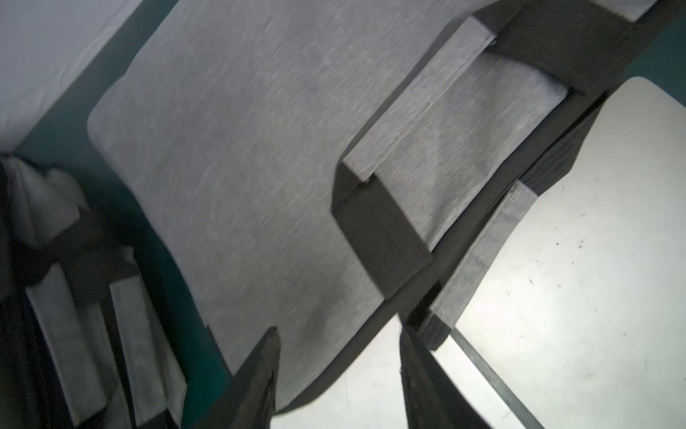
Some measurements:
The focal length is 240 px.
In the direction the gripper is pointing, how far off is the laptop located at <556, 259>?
70 mm or so.
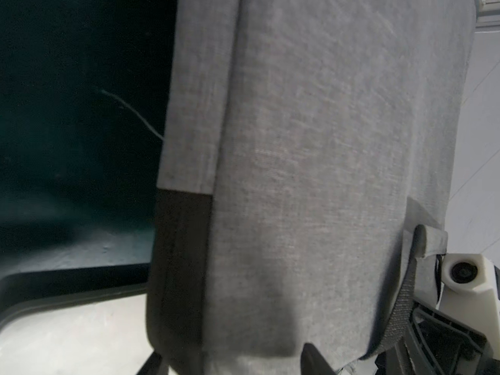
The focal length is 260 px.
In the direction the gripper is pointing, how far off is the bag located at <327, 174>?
25 mm or so.
